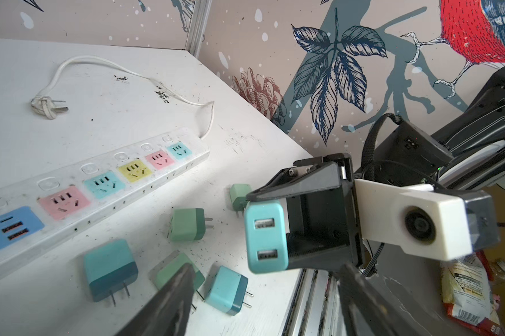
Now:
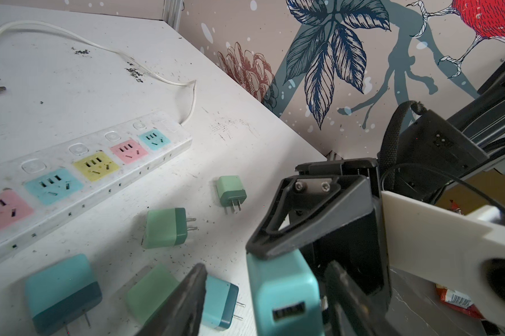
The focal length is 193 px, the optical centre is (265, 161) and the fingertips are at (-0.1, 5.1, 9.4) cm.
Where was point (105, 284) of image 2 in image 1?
[139, 266]
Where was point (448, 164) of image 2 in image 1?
[418, 163]
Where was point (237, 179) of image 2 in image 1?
[247, 187]
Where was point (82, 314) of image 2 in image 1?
[123, 287]
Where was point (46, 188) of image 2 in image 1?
[98, 186]
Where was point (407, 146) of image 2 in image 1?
[387, 151]
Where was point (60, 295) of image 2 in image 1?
[109, 268]
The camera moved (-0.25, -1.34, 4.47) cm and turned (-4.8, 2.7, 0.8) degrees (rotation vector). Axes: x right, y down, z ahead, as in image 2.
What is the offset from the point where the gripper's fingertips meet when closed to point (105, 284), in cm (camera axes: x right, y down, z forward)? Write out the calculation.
Match in image 1: (139, 266)
Lens distortion: small
With the camera's turn undone = (139, 266) rotated by (4.8, -2.7, -0.8) degrees = (133, 251)
Shift in y = 251 - 284 = -33 px
Pixels from centre = 251 - 161 = 90 px
Depth = (focal length * move down - pixels from centre * move ahead) / shift = (193 * (-1.34) - 90 * 4.47) / (-33) = (-258.62 - 402.3) / (-33) = -660.92 / (-33) = 20.0 cm
Right of the camera: about -16.6 cm
Down from the camera: about 12.0 cm
Offset = (right, down, depth) - fingertips = (-16.6, 12.0, 20.0) - (-0.1, 5.1, 9.4) = (-16.5, 6.9, 10.6) cm
Is that point where the fingertips would close? no
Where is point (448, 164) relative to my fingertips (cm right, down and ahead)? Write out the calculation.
Match in image 1: (418, 163)
Lens distortion: small
With the camera's turn undone = (418, 163) rotated by (4.8, -2.7, -0.8) degrees = (404, 145)
Shift in x = 404 - 448 = -44 px
Pixels from centre = 404 - 265 = 139 px
Depth = (focal length * move right - pixels from centre * move ahead) / shift = (193 * (-0.25) - 139 * 4.47) / (-44) = (-48.25 - 621.33) / (-44) = -669.58 / (-44) = 15.2 cm
Right of the camera = (x - centre x) * depth / focal length = (448 - 265) * 15.2 / 193 = 14.4 cm
Down from the camera = (y - centre y) * depth / focal length = (164 - 161) * 15.2 / 193 = 0.2 cm
Offset = (right, down, depth) - fingertips = (14.4, 0.2, 15.2) - (-0.1, 5.1, 9.4) = (14.5, -4.9, 5.8) cm
Is that point where the fingertips would close? no
